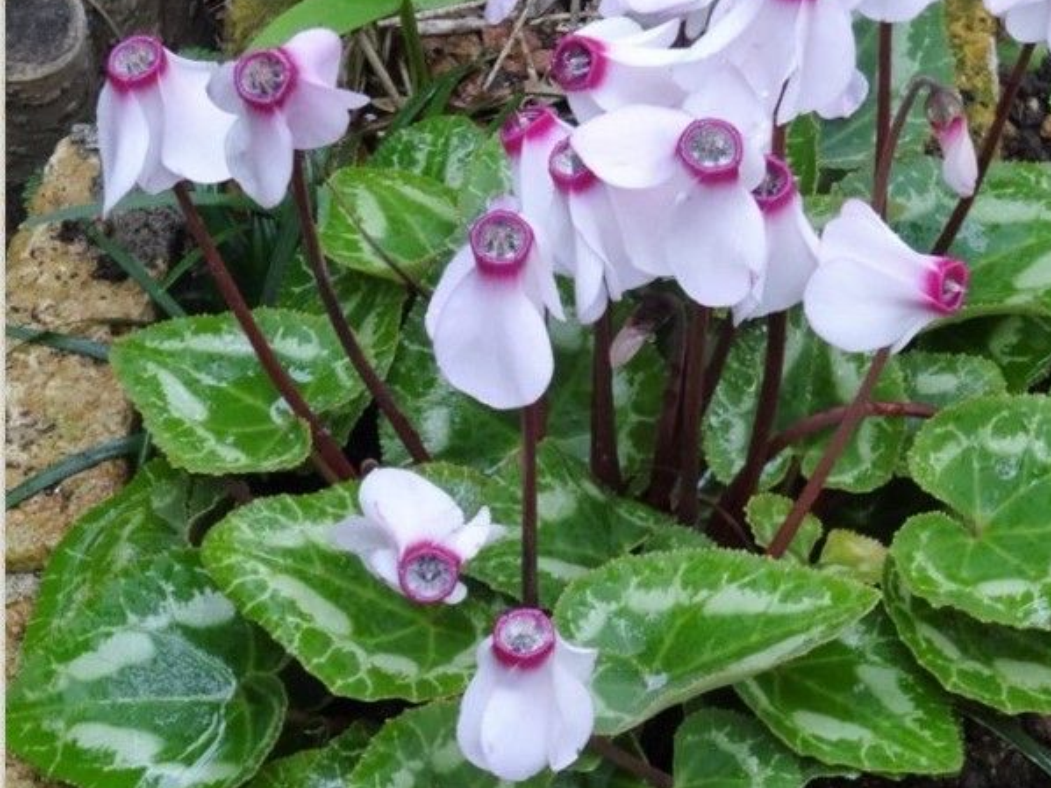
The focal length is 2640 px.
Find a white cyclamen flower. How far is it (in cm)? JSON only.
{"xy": [685, 193], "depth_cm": 80.5}
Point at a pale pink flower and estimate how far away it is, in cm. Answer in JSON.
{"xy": [495, 313], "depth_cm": 80.8}
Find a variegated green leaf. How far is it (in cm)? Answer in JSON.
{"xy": [1043, 508], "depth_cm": 95.6}
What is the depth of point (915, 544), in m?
0.94
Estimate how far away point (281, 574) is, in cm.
91.9
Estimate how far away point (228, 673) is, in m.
0.96
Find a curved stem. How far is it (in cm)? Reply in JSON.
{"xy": [343, 325], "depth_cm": 94.9}
